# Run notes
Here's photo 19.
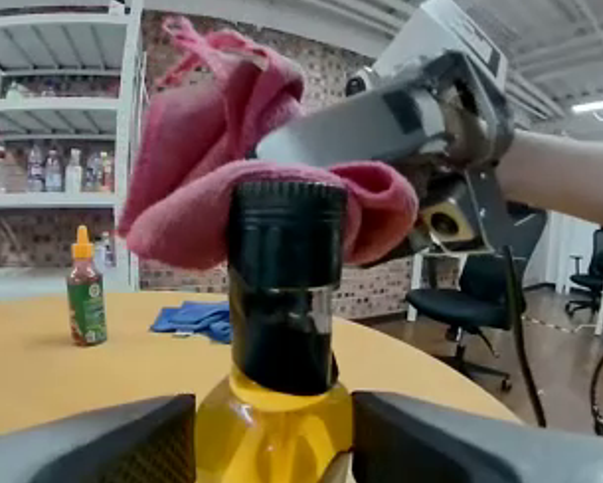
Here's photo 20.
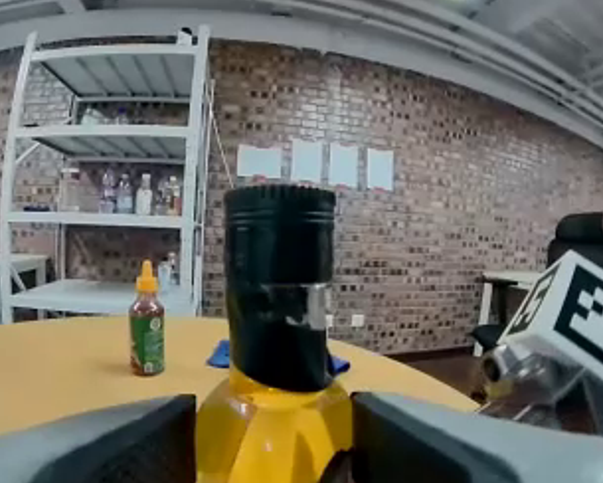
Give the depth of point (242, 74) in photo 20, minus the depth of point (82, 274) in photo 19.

156.1 centimetres

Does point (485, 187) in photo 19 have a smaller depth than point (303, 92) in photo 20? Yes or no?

Yes

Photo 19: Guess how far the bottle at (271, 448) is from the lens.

7.6 centimetres

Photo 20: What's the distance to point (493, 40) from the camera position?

187.3 centimetres

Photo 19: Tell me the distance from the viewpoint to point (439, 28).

13.9 centimetres

